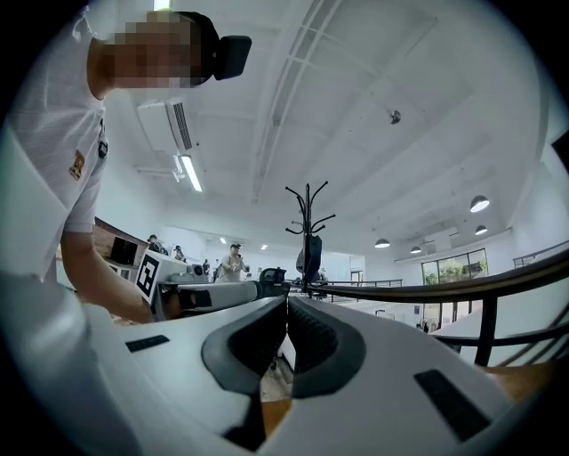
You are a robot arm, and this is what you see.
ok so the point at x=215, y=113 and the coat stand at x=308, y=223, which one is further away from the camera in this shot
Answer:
point at x=215, y=113
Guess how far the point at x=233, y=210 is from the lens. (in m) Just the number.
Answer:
5.219
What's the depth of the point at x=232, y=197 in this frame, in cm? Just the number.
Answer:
511.5
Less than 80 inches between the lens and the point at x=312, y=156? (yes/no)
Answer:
No.
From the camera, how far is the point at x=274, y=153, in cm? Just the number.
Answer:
332.8
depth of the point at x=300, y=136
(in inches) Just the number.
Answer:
111.9
